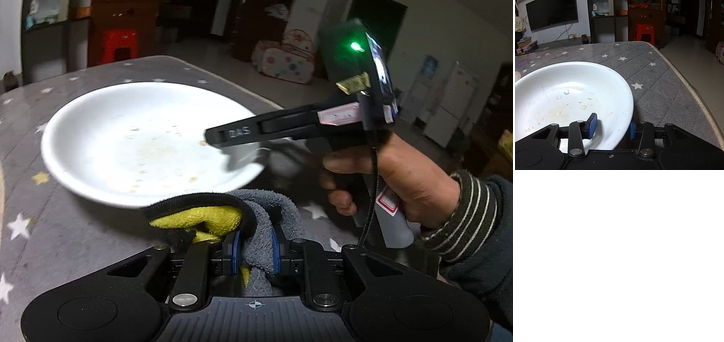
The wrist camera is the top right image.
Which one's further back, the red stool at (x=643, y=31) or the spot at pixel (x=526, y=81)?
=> the red stool at (x=643, y=31)
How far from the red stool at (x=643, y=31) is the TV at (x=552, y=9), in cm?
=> 174.1 cm
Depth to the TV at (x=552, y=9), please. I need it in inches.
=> 65.1 in
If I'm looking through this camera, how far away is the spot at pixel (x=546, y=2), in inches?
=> 60.8 in
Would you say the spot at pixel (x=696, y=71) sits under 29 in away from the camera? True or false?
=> false
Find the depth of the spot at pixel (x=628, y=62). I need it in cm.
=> 32.9 cm
